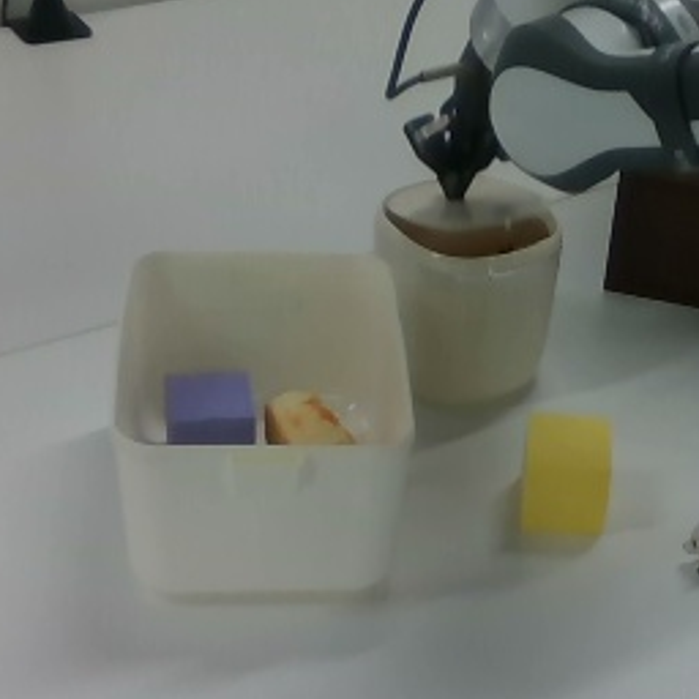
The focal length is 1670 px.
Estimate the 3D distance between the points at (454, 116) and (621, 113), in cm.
27.7
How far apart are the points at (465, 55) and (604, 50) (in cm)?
22.8
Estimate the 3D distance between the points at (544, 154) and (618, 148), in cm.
4.9
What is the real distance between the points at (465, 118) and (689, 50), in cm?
30.4
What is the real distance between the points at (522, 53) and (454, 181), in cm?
31.6
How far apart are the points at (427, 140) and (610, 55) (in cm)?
27.7
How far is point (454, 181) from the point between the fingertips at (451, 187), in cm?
2.2
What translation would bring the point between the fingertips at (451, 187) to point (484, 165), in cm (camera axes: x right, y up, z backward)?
2.5, 1.2, 3.8
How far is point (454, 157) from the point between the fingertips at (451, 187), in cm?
5.5
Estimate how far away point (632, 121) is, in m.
0.890
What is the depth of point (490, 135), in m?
1.162
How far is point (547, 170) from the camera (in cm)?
94.5
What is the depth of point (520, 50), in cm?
92.9
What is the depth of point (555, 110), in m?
0.916
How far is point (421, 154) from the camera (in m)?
1.158
